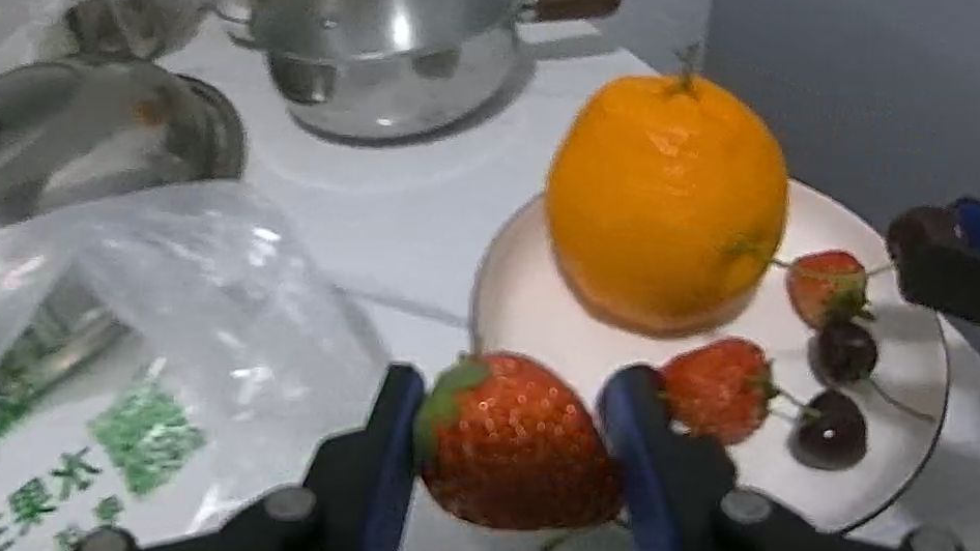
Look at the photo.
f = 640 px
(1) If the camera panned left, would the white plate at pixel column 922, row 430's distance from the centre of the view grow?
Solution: Yes.
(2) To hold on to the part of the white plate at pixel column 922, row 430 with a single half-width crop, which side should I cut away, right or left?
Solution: Left.
